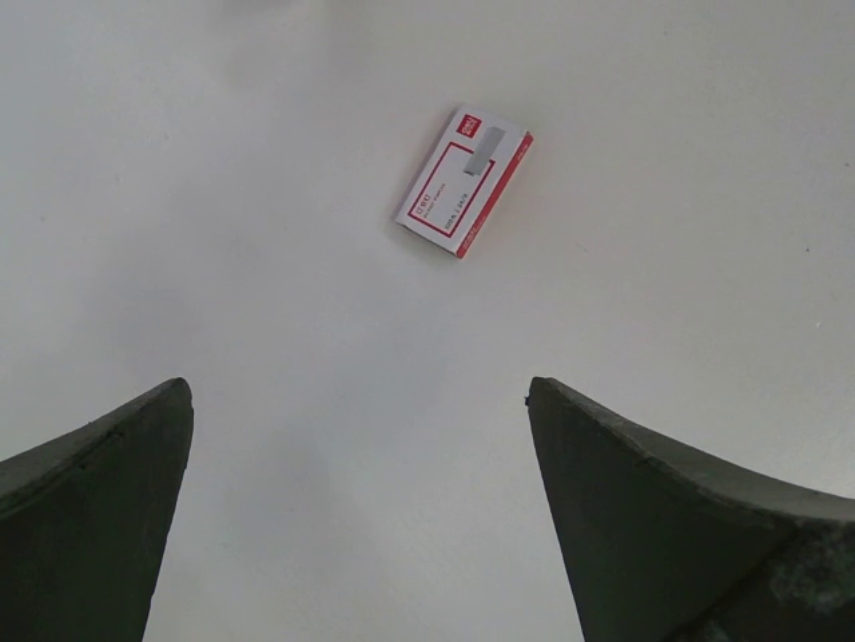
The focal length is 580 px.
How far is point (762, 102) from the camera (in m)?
0.247
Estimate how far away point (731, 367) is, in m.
0.244
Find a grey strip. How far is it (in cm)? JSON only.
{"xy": [478, 161], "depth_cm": 28.9}
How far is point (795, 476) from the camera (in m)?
0.232
